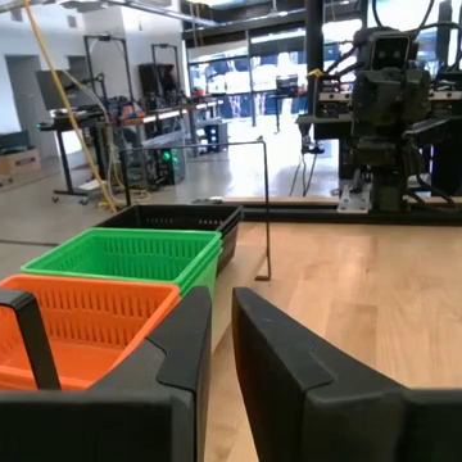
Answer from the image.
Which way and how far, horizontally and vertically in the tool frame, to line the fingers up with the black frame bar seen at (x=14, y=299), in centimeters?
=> 7.7 cm left; 2.3 cm down.
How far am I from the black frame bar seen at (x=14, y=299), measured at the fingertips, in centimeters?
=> 9.2 cm.
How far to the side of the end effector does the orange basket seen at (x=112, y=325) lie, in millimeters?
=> 73 mm left.
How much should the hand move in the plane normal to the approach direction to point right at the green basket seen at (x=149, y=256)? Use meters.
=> 0.052 m left; 0.114 m down.
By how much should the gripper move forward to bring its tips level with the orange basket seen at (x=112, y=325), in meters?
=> 0.198 m.
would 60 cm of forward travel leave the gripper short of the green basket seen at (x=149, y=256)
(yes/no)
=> No.
